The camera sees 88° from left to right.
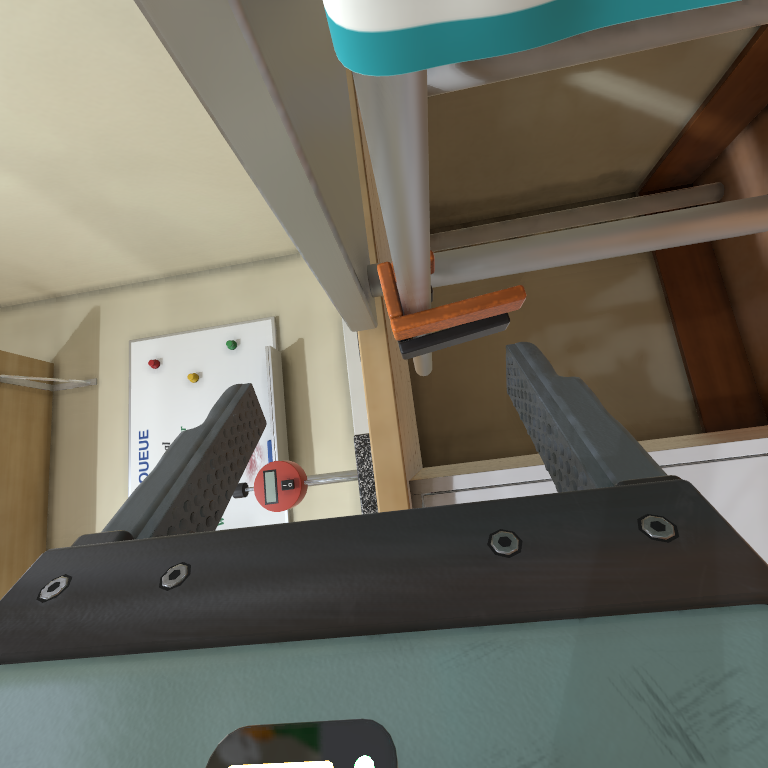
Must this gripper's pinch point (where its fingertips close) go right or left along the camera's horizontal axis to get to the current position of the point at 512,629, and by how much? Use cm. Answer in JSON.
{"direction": "right", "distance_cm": 1.7}

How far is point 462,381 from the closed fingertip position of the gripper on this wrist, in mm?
930

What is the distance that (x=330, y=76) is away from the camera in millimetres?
313

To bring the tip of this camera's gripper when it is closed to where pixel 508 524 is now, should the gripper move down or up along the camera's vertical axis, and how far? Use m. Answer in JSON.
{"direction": "down", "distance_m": 0.020}

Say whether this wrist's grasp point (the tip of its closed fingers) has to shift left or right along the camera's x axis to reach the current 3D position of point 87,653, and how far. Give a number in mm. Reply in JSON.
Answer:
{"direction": "left", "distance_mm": 38}

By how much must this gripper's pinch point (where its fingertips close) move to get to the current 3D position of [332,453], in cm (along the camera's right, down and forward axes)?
(-13.7, 18.7, 91.3)

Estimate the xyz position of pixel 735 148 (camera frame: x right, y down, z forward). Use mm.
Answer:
(816, -547, 918)

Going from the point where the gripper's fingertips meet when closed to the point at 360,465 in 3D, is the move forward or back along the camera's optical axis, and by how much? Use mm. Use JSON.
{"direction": "forward", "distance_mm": 366}

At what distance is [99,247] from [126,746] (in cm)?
129.9

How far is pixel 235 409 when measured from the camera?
136 millimetres

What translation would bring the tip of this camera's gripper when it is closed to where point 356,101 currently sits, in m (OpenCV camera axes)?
(-0.035, -0.375, 0.370)

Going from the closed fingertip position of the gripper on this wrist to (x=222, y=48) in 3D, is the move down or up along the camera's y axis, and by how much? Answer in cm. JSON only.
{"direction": "up", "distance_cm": 11.0}

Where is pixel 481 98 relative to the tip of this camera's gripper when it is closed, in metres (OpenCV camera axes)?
(0.186, -0.539, 0.592)

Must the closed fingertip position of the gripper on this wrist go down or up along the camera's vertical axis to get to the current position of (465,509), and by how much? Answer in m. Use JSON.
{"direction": "down", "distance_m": 0.019}

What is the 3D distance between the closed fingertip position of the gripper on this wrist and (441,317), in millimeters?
67

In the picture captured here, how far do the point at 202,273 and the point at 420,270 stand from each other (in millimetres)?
1237

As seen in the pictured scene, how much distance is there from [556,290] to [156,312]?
3.852 feet

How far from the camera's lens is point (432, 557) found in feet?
0.18

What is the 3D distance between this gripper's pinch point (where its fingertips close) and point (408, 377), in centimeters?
79.9

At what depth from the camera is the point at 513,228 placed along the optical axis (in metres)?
1.01
